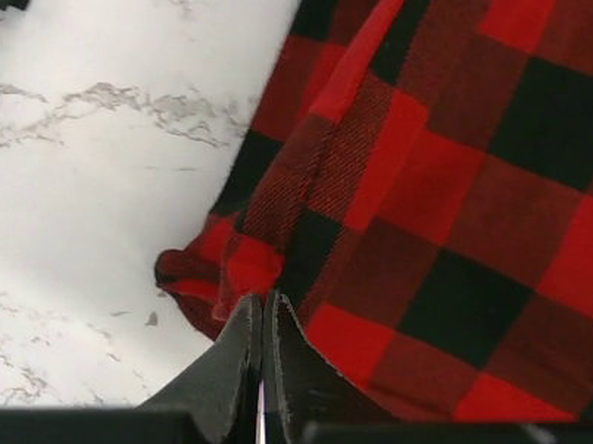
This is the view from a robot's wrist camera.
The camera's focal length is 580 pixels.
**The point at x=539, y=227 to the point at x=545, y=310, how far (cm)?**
3.2 centimeters

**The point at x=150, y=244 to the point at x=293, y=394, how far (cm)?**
18.2 centimeters

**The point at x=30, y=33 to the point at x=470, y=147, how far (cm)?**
19.3 centimeters

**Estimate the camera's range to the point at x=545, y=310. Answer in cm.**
22.3 centimeters

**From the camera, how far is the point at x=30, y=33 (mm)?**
249 millimeters

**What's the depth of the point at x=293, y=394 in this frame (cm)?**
8.4 centimeters

